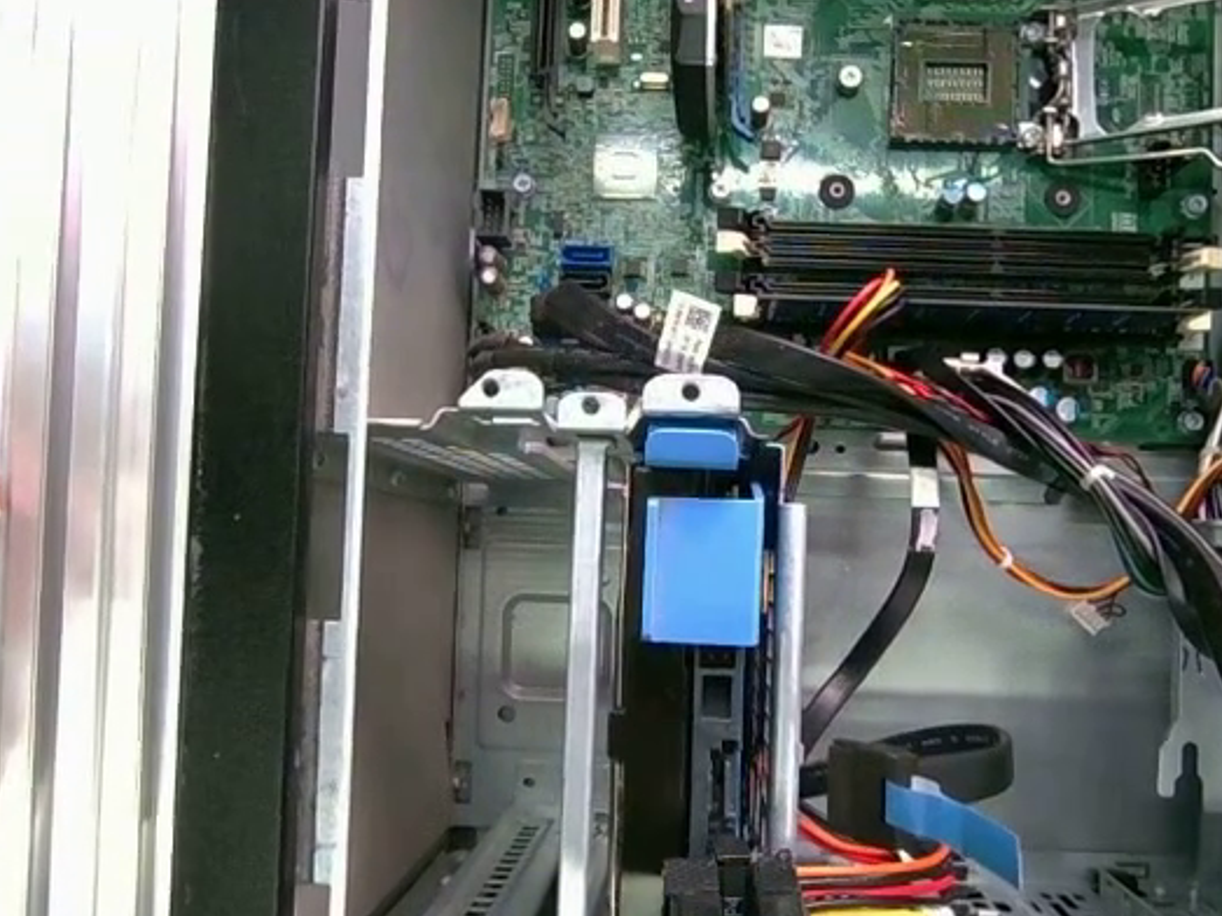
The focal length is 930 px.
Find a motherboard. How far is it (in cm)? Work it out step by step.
Location: (751, 132)
Opposite edges: (477, 200), (1211, 200)
Apparent size = 1211 - 477 = 734 px
True size ≈ 24.1 cm
Distance from the camera = focal length * true size / apparent size = 930 * 24.1 / 734 = 30.5 cm
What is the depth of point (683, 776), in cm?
17.0
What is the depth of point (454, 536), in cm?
31.3
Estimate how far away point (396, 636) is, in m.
0.248
